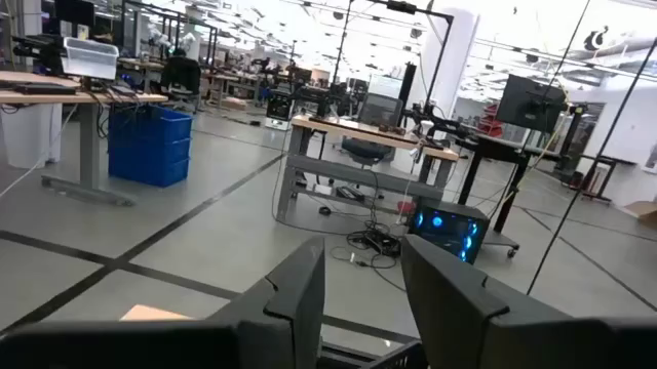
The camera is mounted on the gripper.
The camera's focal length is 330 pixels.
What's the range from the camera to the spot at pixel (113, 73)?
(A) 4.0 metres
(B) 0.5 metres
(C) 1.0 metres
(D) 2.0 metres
D
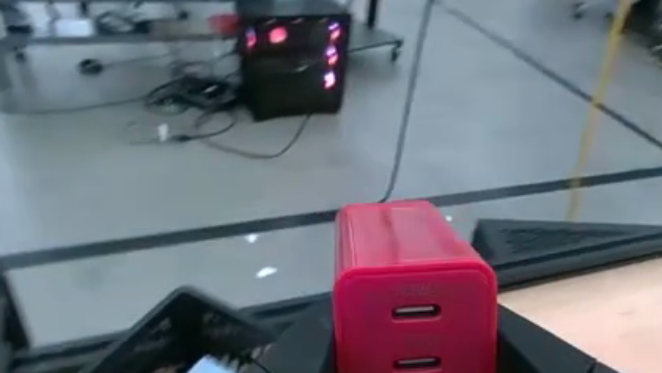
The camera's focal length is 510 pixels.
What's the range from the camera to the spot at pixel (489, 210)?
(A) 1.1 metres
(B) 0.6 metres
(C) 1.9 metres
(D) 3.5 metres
C
